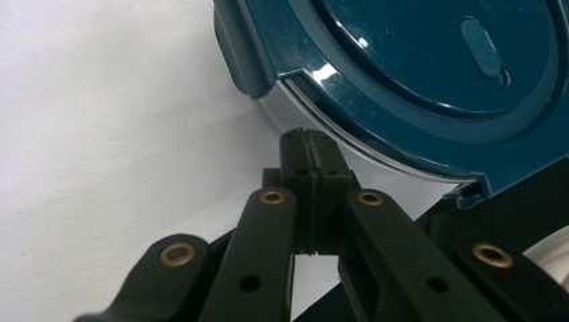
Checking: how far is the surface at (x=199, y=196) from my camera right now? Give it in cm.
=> 12.5
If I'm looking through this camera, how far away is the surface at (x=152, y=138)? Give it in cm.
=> 12.5
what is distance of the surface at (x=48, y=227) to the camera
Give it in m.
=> 0.106
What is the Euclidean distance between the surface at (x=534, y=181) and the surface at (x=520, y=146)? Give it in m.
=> 0.142
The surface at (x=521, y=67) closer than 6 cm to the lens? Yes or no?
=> no
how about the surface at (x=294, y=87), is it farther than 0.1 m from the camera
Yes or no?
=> no
